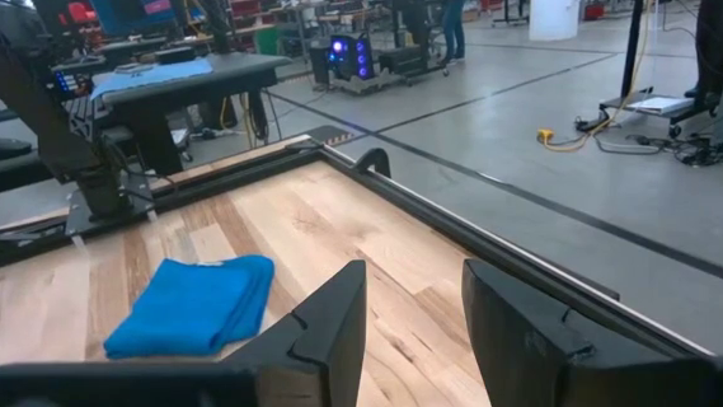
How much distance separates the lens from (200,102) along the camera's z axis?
1.042 metres

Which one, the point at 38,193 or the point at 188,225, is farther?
the point at 38,193

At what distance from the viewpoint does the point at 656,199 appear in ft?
7.130

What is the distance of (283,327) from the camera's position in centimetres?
6.9

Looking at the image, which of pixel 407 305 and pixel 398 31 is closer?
pixel 407 305

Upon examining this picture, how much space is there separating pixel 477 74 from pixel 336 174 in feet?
15.736

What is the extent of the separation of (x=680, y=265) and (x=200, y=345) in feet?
6.606

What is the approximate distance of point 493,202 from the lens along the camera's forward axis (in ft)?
7.828

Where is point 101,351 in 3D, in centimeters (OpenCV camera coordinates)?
(-26.7, 15.2, 42.8)

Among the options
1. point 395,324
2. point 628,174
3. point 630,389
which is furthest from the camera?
point 628,174

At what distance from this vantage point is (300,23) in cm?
559.8

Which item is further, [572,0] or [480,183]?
[572,0]

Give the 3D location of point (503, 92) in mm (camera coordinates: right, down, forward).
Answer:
(1486, -1160, 4252)

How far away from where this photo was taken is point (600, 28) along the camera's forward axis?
5.987 metres

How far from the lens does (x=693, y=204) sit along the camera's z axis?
6.850 ft

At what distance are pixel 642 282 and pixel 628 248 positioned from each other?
24.3 centimetres

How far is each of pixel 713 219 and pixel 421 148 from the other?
6.162 ft

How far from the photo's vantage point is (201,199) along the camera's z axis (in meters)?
0.728

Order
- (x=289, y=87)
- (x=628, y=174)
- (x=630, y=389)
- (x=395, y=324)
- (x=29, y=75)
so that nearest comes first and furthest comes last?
1. (x=630, y=389)
2. (x=395, y=324)
3. (x=29, y=75)
4. (x=628, y=174)
5. (x=289, y=87)

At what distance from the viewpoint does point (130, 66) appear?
135.6 centimetres

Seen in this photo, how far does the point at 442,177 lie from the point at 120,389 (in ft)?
9.140

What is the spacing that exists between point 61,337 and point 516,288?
0.531 metres

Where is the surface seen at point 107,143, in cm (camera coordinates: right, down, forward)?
(-38.3, -9.1, 63.0)
